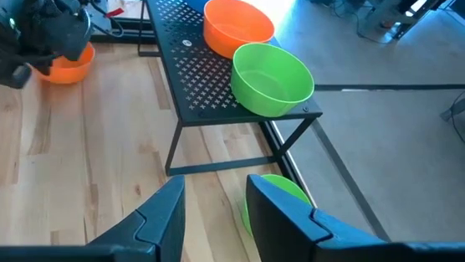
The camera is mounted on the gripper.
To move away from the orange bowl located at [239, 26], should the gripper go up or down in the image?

down

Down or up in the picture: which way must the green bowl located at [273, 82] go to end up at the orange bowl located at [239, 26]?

up

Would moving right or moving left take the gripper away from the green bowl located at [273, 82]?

left

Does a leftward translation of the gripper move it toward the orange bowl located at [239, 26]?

no

